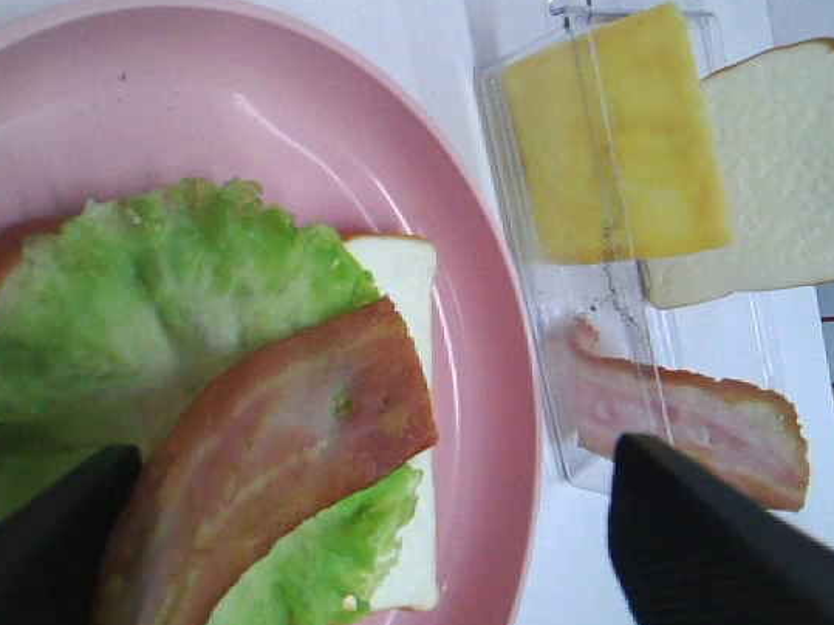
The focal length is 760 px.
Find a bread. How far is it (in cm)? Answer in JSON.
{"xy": [791, 109], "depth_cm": 32.5}
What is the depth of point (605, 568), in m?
0.344
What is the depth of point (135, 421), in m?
0.153
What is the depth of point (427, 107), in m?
0.279
